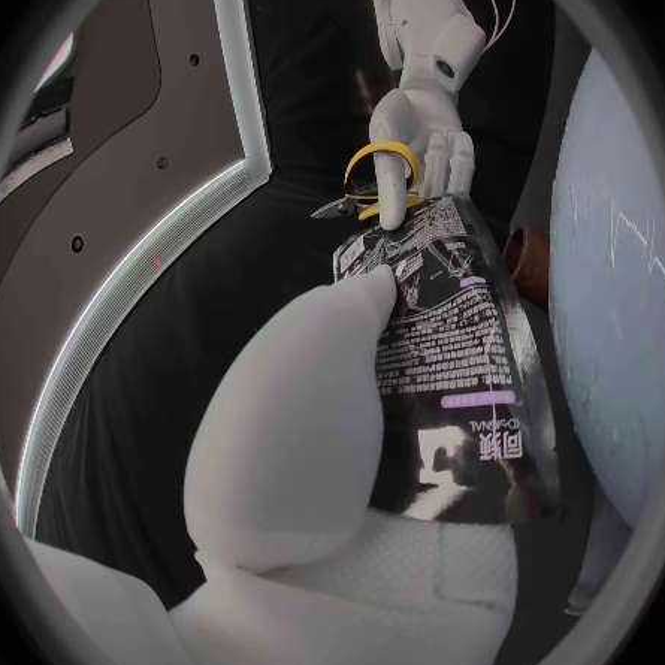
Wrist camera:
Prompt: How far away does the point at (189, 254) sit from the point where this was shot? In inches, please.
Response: around 39.5 in

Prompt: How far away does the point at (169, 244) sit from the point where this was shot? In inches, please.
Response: around 36.2 in

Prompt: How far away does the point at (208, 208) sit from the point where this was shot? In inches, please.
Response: around 41.4 in

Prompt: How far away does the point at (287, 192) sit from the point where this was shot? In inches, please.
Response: around 48.2 in

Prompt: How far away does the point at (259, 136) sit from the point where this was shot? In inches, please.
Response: around 43.3 in

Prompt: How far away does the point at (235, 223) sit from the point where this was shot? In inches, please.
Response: around 43.5 in

